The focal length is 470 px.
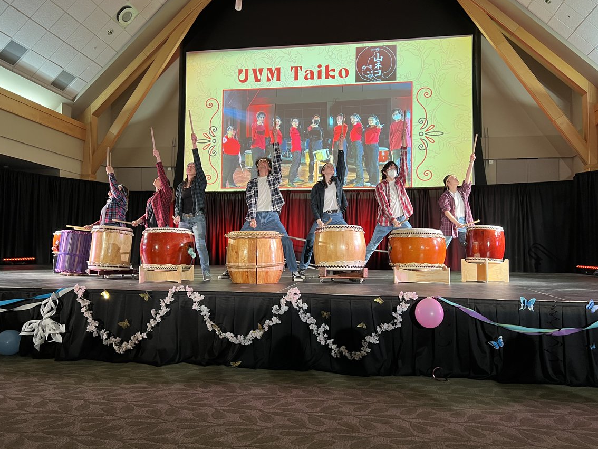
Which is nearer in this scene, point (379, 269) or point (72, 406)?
point (72, 406)

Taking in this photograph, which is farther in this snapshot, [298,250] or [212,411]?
[298,250]

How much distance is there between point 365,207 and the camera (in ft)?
31.4

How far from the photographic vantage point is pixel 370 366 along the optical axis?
3268 millimetres

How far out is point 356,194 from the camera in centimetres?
961

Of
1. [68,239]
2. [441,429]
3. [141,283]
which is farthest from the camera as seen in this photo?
[68,239]

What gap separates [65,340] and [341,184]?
3347 mm

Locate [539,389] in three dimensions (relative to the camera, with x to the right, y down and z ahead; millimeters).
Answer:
(1520, 1042, 2979)

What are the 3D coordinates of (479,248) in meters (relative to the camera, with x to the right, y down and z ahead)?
(2.02, 0.27, 5.28)

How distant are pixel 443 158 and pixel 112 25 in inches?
264

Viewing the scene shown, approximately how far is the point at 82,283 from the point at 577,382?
400cm

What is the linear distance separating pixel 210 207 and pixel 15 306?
6525 mm

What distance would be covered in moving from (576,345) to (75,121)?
9807mm

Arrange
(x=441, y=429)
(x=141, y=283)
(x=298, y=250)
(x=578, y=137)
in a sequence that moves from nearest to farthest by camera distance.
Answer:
(x=441, y=429), (x=141, y=283), (x=578, y=137), (x=298, y=250)

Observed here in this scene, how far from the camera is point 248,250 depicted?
4333 mm

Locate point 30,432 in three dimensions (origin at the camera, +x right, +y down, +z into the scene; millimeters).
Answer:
(-1235, 959, 2155)

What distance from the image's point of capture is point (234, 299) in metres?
3.49

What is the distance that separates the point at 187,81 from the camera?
980 cm

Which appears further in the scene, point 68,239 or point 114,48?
point 114,48

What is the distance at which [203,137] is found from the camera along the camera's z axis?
31.3 ft

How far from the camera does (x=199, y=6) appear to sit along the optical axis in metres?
9.59

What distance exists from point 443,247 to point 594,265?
16.1ft

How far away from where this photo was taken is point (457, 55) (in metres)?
8.98
